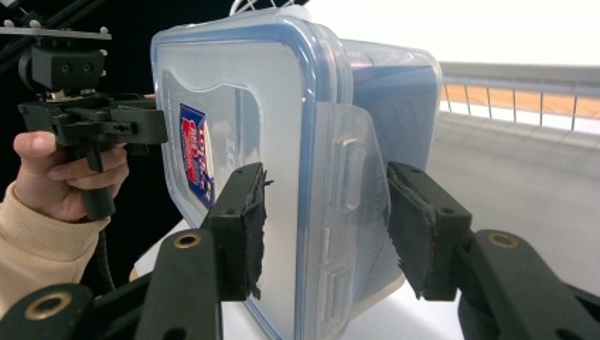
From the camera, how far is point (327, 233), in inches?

Roughly 3.5 in from the viewpoint.

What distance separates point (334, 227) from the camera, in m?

About 0.089 m from the camera.

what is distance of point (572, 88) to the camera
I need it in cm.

I'd say 12.5 cm.

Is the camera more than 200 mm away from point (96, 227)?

Yes

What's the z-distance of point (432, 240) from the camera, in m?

Estimated at 0.071 m.

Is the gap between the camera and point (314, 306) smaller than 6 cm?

No

